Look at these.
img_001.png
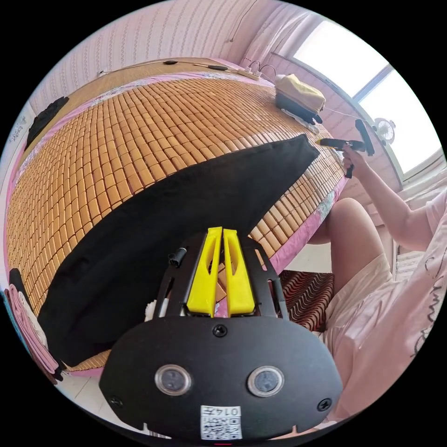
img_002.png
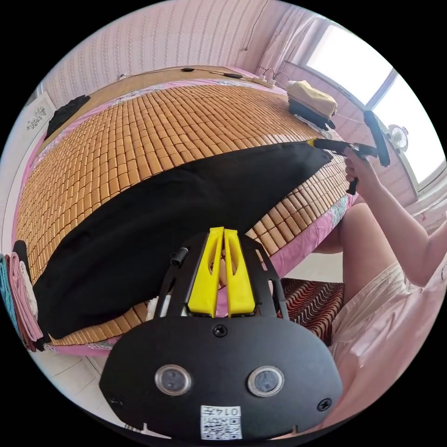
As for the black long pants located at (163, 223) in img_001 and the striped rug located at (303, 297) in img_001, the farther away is the striped rug.
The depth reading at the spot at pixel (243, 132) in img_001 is 34.2 centimeters.
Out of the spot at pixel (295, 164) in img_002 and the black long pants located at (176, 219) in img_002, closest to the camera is the black long pants located at (176, 219) in img_002.
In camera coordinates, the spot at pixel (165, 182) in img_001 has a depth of 23.0 centimeters.
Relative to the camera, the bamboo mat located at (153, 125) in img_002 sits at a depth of 29.7 centimeters.
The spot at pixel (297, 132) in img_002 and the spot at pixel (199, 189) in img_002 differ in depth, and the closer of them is the spot at pixel (199, 189) in img_002.
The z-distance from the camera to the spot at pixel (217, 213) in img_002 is 23.3 centimeters.
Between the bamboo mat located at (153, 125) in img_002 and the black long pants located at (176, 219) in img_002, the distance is 34.3 centimeters.
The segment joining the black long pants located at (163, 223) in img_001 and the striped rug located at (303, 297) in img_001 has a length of 45.9 centimeters.
